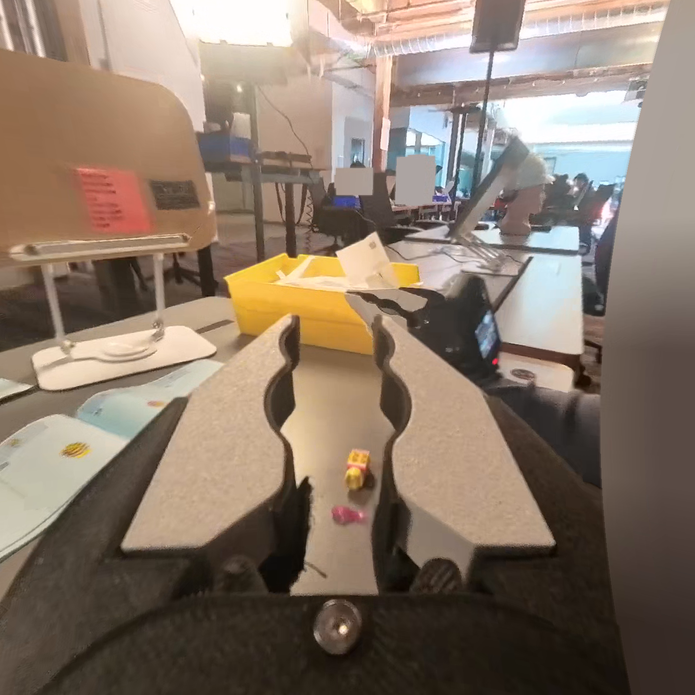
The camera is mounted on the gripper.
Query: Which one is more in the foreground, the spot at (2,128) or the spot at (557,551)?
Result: The spot at (557,551).
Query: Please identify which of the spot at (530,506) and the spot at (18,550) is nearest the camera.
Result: The spot at (530,506).
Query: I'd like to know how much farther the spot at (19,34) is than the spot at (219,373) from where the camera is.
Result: Around 3228 millimetres.
